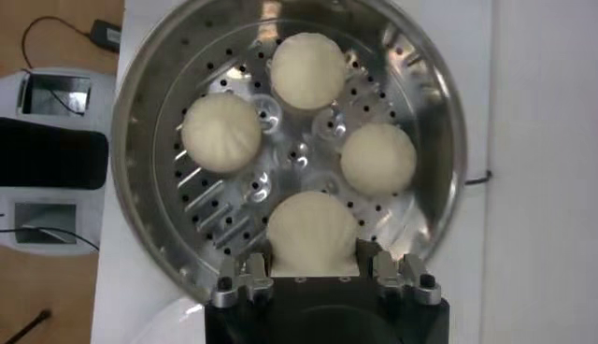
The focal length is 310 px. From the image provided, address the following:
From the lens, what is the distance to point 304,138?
0.327 metres

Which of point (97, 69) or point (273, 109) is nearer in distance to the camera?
point (273, 109)

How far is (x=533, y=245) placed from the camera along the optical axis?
1.374 ft

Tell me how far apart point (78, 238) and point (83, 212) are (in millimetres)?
78

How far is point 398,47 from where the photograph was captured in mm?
292

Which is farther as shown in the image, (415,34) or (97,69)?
(97,69)

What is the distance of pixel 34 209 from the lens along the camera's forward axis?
2.963ft

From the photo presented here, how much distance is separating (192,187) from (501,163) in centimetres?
46.2

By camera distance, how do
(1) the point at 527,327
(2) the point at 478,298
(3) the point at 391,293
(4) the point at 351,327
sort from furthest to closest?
1. (2) the point at 478,298
2. (1) the point at 527,327
3. (3) the point at 391,293
4. (4) the point at 351,327

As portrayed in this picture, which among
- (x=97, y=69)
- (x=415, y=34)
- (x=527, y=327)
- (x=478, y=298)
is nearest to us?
(x=415, y=34)

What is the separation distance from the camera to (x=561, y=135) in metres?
0.389

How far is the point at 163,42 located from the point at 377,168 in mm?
214

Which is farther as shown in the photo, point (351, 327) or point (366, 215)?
point (366, 215)

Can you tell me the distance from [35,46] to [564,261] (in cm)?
162.6

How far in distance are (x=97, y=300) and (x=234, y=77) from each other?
374mm

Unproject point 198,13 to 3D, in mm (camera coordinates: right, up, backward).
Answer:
(-85, 136, -253)

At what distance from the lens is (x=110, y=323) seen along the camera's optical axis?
435 mm

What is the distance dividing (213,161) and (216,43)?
126mm

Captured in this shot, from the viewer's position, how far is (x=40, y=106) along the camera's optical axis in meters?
0.947

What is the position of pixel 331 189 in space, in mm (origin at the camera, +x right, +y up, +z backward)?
(32, -12, -328)

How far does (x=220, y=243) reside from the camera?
313 mm

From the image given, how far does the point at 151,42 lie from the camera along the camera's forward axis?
0.794 ft

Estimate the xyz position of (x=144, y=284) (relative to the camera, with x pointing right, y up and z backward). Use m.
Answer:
(-0.227, -0.155, -0.442)
